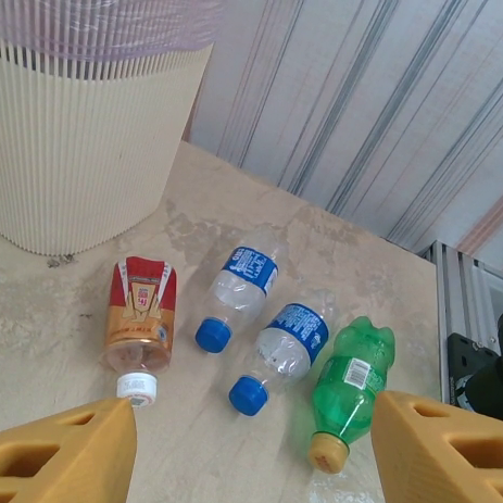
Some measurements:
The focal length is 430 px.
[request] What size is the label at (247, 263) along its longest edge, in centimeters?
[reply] close to 5 centimeters
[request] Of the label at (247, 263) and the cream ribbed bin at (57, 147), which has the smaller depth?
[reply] The cream ribbed bin is nearer the lens.
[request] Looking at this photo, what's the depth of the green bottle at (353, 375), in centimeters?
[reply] The green bottle at (353, 375) sits about 38 centimeters away.
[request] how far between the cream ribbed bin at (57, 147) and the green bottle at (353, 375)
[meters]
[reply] Approximately 0.31 meters.
